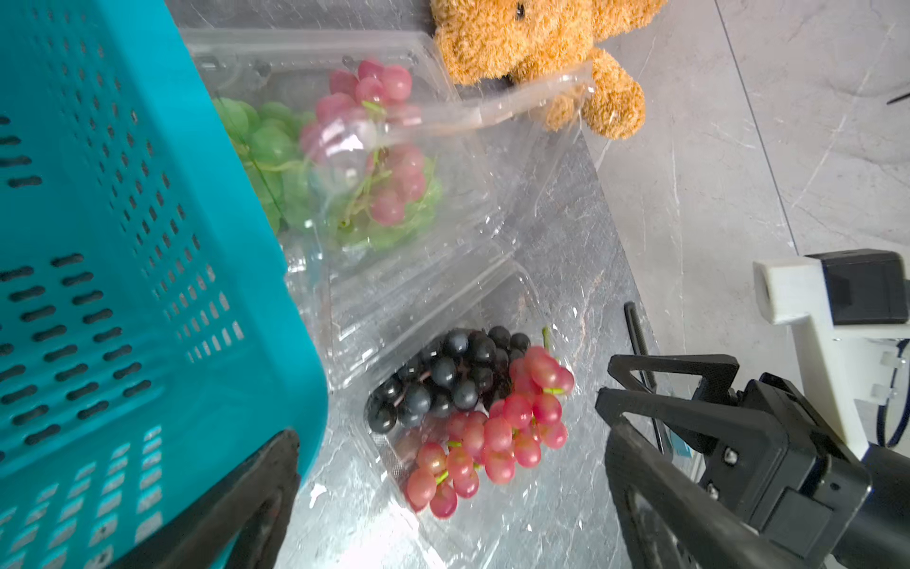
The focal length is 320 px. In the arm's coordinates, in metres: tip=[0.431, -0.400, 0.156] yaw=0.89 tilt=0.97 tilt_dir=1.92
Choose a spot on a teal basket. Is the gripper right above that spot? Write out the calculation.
Teal basket: at (159, 362)
Where the gripper would land: (324, 417)
Offset right in the picture ≈ -0.082 m
Offset up in the picture ≈ 0.028 m
Picture right, in the arm's axes = (cos(yaw), sin(yaw)) = (cos(0.89), sin(0.89)) = (0.629, 0.777)
Picture up, in the arm's axes = (-sin(yaw), cos(yaw)) = (-0.777, 0.629)
Move = offset right × picture right + offset up × picture up = -0.082 × (0.629, 0.777) + 0.028 × (-0.777, 0.629) = (-0.073, -0.046) m
Target = tip + move = (0.431, -0.400) + (-0.073, -0.046) = (0.358, -0.446) m
Length of the move = √((-0.073)² + (-0.046)²) = 0.086 m
Lined up (within 0.02 m)? 0.086 ≥ 0.02, so no
